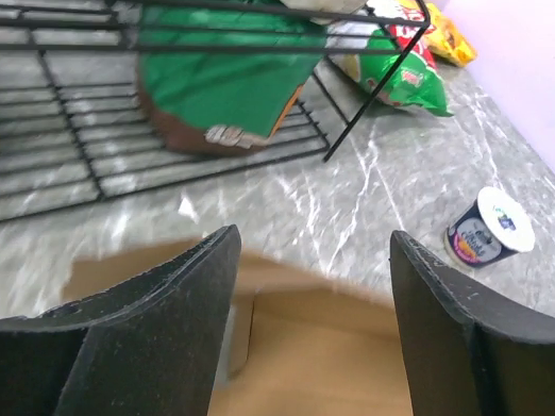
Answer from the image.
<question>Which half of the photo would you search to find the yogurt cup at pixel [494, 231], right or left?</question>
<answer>Right.</answer>
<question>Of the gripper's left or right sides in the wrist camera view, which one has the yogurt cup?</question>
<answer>Right.</answer>
